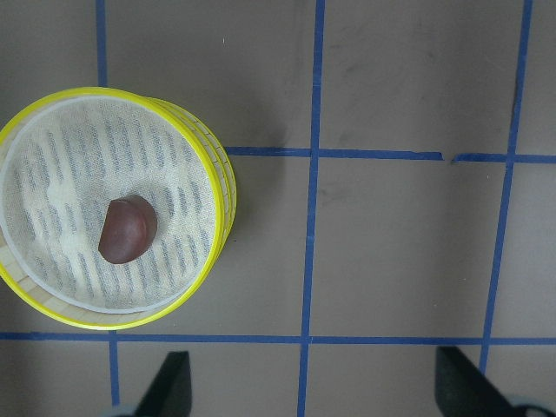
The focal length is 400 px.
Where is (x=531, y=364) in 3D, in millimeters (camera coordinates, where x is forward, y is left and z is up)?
(532, -330, -212)

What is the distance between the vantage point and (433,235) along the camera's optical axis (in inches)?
19.54

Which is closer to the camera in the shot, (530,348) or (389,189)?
(389,189)

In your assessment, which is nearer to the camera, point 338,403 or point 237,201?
point 237,201

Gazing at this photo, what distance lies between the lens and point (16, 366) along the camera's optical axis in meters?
0.511

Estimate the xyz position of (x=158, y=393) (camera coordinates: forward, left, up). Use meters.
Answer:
(0.115, 0.036, -0.054)

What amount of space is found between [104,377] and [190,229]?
0.883ft

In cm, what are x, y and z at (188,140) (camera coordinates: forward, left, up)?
(34.6, 8.1, 5.6)

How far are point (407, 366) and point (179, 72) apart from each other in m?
0.464

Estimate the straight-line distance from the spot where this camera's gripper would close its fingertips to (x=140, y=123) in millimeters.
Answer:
296

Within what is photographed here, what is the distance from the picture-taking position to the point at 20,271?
15.14 inches

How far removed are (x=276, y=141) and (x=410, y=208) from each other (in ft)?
0.596

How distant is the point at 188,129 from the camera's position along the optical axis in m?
0.349

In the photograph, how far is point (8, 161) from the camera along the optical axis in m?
0.368

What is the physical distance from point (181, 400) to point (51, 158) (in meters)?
0.332

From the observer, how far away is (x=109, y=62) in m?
0.450

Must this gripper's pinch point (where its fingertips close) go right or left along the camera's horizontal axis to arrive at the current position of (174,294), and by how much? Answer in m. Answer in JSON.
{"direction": "left", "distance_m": 0.120}

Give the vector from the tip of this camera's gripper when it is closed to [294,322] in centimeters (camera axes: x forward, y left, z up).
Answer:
(35.2, -0.3, -8.9)

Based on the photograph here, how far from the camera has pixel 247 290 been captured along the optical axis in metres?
0.502

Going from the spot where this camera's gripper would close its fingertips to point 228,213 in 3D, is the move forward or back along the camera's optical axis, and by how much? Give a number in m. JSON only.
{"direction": "forward", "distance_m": 0.235}

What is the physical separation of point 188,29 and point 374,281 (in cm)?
37.1

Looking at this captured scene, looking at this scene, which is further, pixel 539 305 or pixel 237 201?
pixel 539 305

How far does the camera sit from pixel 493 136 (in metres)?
0.477

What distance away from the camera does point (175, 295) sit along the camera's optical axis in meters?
0.397

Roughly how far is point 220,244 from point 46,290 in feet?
0.604
